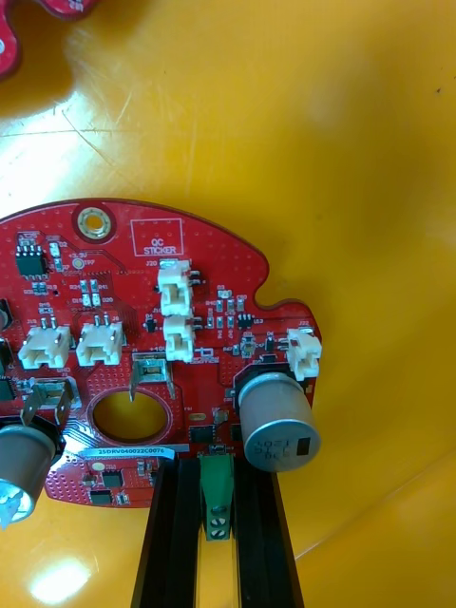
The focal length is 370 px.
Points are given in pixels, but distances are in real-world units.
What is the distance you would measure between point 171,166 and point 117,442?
6.9 centimetres

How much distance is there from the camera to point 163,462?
0.322ft

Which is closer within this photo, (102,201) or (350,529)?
(102,201)

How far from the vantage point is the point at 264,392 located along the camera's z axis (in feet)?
0.263

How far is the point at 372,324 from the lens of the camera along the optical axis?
0.311ft

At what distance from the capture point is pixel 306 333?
0.079m

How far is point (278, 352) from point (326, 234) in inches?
1.16

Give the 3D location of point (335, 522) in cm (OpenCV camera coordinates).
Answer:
(3.7, 7.3, 11.7)

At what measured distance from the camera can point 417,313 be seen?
95 mm

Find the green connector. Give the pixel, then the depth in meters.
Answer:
[216, 489], 0.091 meters

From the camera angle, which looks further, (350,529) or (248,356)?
(350,529)

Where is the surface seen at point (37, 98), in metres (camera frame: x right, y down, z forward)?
(-0.036, -0.039, 0.074)

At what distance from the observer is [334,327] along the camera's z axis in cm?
9.5

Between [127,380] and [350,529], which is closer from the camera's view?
[127,380]

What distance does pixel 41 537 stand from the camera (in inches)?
4.48

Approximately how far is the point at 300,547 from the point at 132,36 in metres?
0.147

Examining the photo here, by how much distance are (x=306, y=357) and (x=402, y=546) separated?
0.085 m

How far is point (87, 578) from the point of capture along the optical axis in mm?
121
